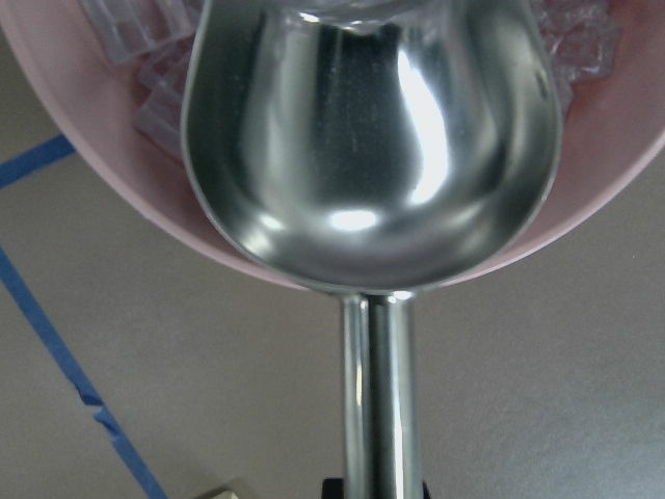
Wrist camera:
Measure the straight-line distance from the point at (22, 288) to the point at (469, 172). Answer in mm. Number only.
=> 225
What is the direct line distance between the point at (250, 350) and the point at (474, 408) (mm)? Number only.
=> 123
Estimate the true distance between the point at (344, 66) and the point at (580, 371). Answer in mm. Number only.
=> 209
